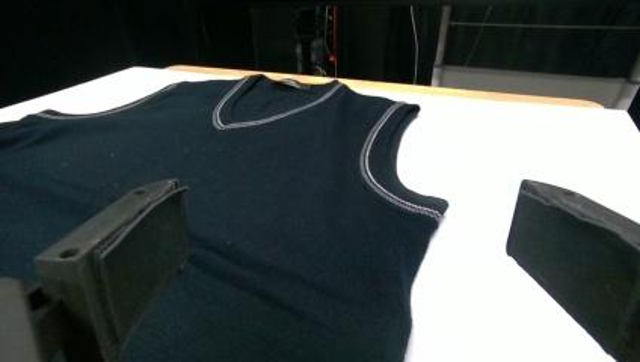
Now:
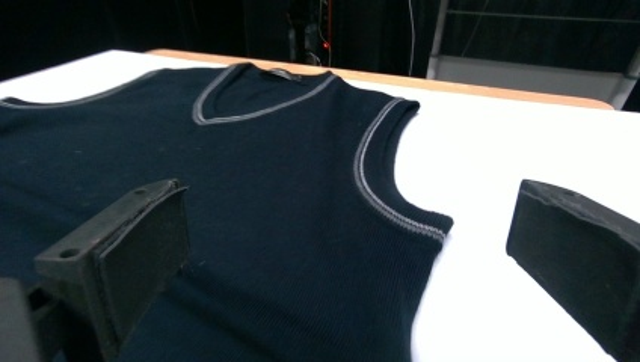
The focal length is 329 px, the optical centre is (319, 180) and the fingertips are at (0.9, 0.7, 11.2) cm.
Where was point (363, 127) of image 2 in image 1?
[367, 128]
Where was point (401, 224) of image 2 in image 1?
[402, 206]
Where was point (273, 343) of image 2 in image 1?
[293, 301]
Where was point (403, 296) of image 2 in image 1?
[404, 263]
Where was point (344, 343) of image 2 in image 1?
[354, 299]
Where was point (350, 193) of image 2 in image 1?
[357, 183]
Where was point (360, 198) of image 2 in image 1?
[365, 186]
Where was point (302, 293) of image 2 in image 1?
[316, 262]
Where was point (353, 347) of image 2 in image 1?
[362, 302]
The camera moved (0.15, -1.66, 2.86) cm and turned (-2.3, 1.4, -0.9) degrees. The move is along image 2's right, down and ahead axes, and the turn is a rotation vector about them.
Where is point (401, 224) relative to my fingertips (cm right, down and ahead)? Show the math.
Match in image 1: (402, 206)
Lens distortion: small
With the camera's turn undone = (402, 206) rotated by (2.3, -1.4, 0.9) degrees = (393, 194)
Disparity in y = 194 - 224 = -30 px
Pixels from centre = 194 - 180 = 14 px
Depth = (focal length * move down - pixels from centre * move ahead) / disparity = (329 * (-1.66) - 14 * 2.86) / (-30) = (-546.14 - 40.04) / (-30) = -586.18 / (-30) = 19.5 cm
Right of the camera = (x - centre x) * depth / focal length = (401 - 319) * 19.5 / 329 = 4.9 cm
Down from the camera = (y - centre y) * depth / focal length = (224 - 180) * 19.5 / 329 = 2.6 cm
Offset = (right, down, depth) - fingertips = (4.9, 2.6, 19.5) - (0.9, 0.7, 11.2) = (4.0, 1.9, 8.3) cm
Would the fingertips close on that exact spot? no
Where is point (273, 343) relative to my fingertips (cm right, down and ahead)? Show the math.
Match in image 1: (293, 301)
Lens distortion: small
With the camera's turn undone = (293, 301) rotated by (2.3, -1.4, 0.9) degrees = (284, 286)
Disparity in y = 286 - 343 = -57 px
Pixels from centre = 286 - 180 = 106 px
Depth = (focal length * move down - pixels from centre * move ahead) / disparity = (329 * (-1.66) - 106 * 2.86) / (-57) = (-546.14 - 303.16) / (-57) = -849.3 / (-57) = 14.9 cm
Right of the camera = (x - centre x) * depth / focal length = (273 - 319) * 14.9 / 329 = -2.1 cm
Down from the camera = (y - centre y) * depth / focal length = (343 - 180) * 14.9 / 329 = 7.4 cm
Offset = (right, down, depth) - fingertips = (-2.1, 7.4, 14.9) - (0.9, 0.7, 11.2) = (-3.0, 6.7, 3.7) cm
Would the fingertips close on that exact spot? no
